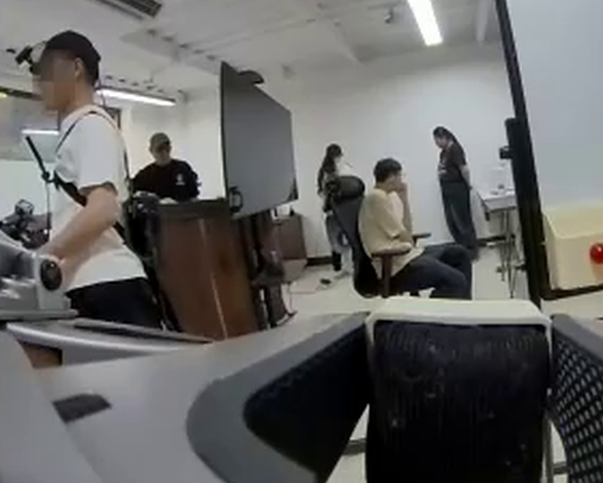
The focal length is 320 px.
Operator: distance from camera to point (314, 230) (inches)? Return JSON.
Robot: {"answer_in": 175.4}
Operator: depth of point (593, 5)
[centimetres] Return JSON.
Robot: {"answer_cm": 29.5}
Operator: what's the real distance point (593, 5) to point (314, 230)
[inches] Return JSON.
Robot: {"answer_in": 164.5}
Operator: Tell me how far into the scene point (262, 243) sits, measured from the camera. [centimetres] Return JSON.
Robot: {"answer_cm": 226.9}
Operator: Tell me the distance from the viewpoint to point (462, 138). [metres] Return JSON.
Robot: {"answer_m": 3.390}
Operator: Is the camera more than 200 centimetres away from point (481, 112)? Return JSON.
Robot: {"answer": true}
